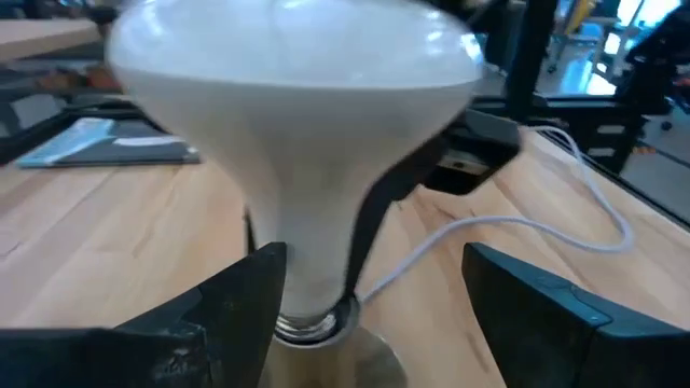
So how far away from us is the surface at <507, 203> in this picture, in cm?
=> Roughly 36.1 centimeters.
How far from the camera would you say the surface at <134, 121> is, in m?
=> Somewhere near 0.537 meters.
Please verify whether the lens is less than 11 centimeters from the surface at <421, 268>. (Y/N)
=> N
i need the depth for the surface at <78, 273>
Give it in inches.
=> About 10.4 inches from the camera.
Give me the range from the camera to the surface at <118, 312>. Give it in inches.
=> Maybe 9.2 inches.
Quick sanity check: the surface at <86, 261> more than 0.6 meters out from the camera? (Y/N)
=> N
